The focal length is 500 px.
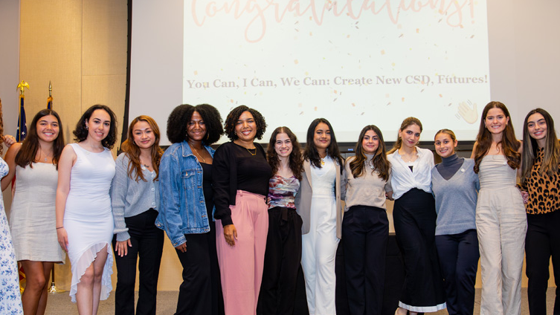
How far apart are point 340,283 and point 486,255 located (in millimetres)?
1116

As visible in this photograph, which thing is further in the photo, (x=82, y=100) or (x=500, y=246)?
(x=82, y=100)

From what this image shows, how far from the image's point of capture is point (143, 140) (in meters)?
3.20

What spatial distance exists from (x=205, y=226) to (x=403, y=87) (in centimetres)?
298

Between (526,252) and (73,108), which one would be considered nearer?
(526,252)

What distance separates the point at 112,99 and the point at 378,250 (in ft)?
13.3

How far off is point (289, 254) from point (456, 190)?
1.25 meters

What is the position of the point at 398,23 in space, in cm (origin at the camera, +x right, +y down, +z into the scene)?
(124, -141, 535)

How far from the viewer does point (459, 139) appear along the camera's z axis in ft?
16.7

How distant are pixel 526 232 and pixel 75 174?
2912mm

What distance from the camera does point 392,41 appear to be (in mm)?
5320

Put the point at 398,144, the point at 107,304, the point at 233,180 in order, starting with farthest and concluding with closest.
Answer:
the point at 107,304 → the point at 398,144 → the point at 233,180

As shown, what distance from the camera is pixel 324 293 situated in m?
3.50

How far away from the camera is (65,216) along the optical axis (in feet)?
9.78

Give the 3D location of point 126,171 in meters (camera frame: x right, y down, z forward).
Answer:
(-0.97, 0.09, 3.17)

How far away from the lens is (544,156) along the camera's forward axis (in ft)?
10.8

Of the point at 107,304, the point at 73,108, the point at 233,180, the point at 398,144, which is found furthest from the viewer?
the point at 73,108

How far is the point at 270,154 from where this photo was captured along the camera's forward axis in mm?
3567

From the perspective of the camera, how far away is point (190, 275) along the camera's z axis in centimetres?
311

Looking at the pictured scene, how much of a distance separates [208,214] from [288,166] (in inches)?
26.2

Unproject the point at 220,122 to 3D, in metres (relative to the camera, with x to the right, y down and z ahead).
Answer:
(-0.41, -0.23, 3.43)

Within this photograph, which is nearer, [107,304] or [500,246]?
[500,246]

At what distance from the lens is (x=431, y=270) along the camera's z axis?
3619 mm
